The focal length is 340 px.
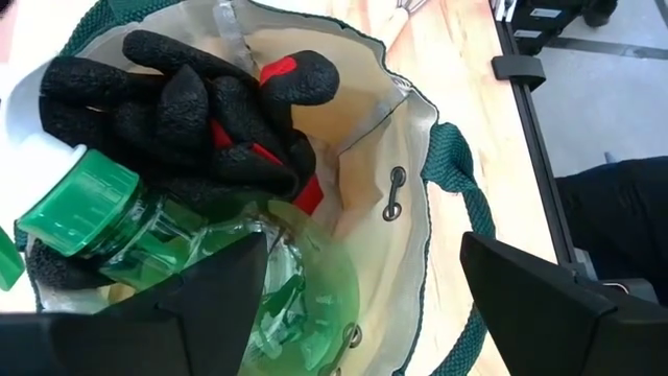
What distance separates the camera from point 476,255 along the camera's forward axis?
9.6cm

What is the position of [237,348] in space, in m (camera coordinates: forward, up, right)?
(0.083, -0.039, -0.025)

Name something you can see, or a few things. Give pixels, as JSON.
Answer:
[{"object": "green spray bottle", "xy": [116, 224]}, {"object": "red gloves", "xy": [210, 104]}]

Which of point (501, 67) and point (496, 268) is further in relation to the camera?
point (501, 67)

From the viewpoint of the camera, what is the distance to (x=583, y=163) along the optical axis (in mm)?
1384

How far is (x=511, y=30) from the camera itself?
0.386 m

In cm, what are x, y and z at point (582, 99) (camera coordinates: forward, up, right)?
(150.4, 41.0, 110.8)

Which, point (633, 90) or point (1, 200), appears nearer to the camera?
point (1, 200)

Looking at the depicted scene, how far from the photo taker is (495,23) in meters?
0.385

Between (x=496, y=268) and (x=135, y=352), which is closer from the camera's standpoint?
(x=135, y=352)

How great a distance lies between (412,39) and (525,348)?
340mm

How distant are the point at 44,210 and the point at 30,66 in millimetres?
254

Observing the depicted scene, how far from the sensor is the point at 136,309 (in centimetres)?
6.1

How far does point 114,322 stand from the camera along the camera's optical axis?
0.146 feet

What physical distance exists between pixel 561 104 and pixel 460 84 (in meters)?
1.435

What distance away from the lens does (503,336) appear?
8.5 cm

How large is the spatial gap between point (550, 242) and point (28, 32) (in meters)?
0.485

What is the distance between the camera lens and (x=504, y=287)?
0.272 ft
